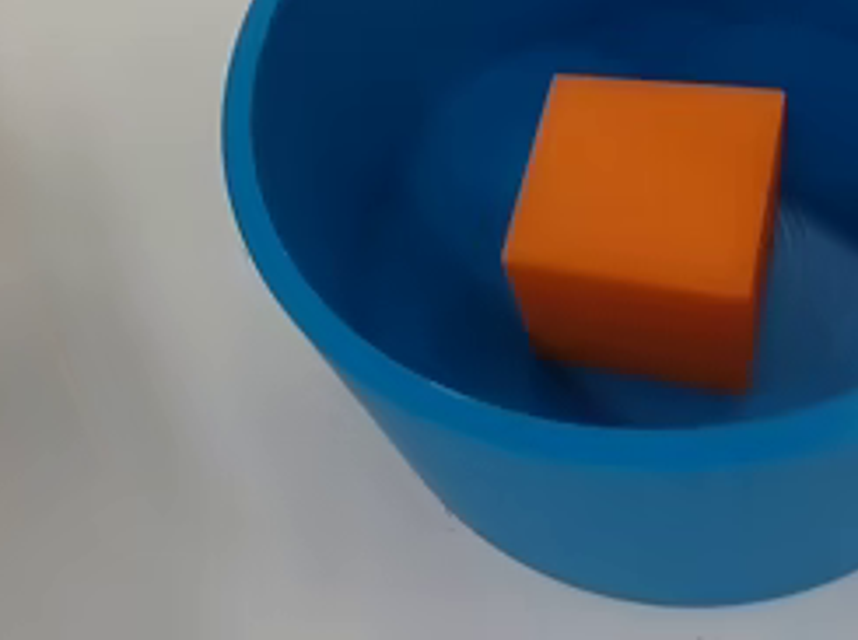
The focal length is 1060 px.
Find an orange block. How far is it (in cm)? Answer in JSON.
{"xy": [653, 229], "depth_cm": 23.0}
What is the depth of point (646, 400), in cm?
26.9
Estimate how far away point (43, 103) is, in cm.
38.7
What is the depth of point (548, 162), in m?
0.24
